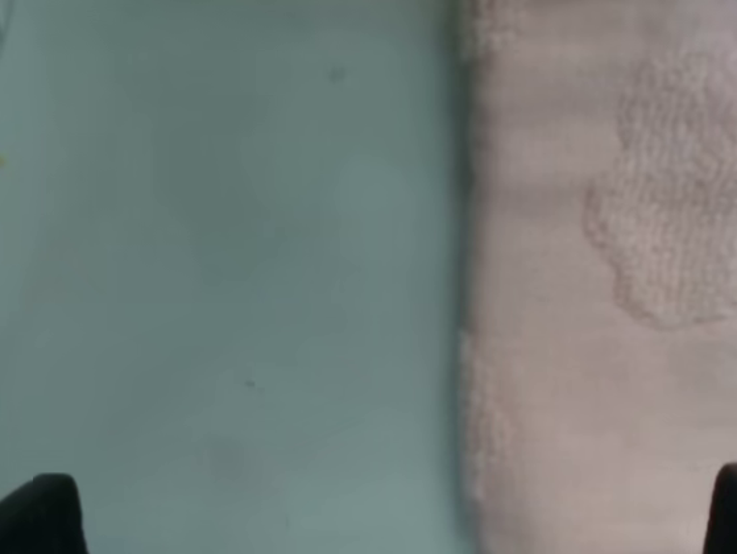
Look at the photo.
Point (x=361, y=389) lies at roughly 17.2 cm from the camera.
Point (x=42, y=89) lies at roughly 16.5 cm from the camera.
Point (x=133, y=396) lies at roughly 18.5 cm from the camera.
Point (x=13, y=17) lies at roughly 16.3 cm from the camera.
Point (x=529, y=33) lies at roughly 13.7 cm from the camera.
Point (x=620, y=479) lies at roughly 15.7 cm from the camera.
